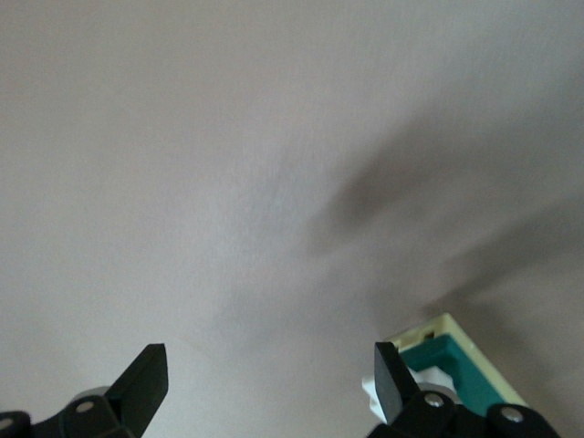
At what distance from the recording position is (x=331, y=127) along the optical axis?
16.5 centimetres

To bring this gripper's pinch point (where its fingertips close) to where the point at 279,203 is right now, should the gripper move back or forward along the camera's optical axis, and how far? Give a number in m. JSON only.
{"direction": "forward", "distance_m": 0.027}

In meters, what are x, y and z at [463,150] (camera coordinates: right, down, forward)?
(0.071, -0.030, 0.148)

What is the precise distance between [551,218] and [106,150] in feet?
0.804

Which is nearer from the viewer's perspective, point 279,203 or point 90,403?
point 90,403

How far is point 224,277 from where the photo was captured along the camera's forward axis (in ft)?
0.747

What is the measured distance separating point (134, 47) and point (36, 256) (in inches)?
8.59

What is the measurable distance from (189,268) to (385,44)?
176 millimetres

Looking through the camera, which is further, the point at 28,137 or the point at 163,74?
the point at 28,137

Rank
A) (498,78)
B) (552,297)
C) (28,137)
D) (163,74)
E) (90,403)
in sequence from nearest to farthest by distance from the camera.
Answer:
(90,403)
(498,78)
(552,297)
(163,74)
(28,137)

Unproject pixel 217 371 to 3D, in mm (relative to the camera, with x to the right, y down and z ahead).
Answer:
(-58, 115, 268)

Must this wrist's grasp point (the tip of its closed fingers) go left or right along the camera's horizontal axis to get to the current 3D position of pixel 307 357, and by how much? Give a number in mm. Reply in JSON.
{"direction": "right", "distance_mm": 20}

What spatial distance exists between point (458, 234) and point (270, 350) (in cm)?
14.4

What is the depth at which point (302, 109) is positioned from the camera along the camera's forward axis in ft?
0.548

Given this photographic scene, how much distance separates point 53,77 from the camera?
0.219 m

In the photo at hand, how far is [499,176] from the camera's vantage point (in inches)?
5.76

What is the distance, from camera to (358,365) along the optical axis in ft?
0.701

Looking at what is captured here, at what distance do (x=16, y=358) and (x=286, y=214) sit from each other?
16.01 inches

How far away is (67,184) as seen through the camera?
252mm

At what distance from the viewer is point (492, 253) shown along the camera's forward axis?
0.159 m

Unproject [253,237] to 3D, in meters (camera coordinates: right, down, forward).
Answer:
(-0.024, 0.010, 0.206)

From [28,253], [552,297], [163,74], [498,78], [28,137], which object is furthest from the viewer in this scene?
[28,253]

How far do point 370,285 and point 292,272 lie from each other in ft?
0.147

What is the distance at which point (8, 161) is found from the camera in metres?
0.269

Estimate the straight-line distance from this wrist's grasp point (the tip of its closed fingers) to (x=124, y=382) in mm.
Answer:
66

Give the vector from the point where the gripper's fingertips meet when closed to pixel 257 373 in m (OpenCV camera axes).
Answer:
(-0.015, 0.050, 0.087)

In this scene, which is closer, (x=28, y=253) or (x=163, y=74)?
(x=163, y=74)
